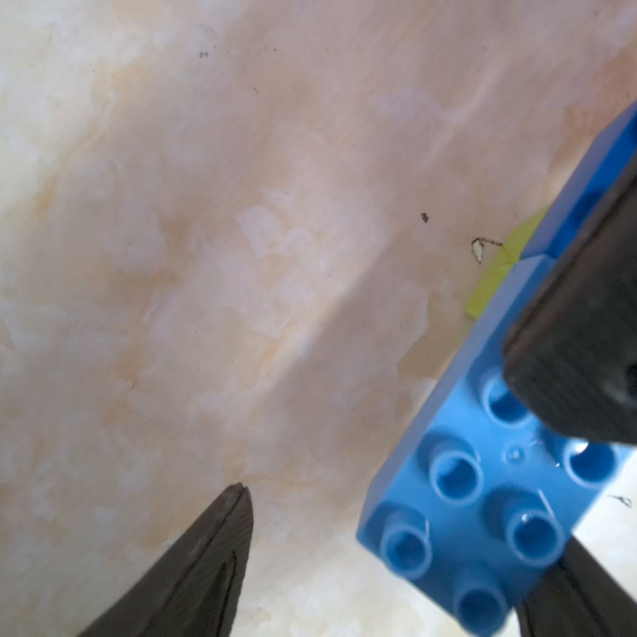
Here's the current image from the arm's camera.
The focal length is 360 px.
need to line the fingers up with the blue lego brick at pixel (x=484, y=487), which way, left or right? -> Right
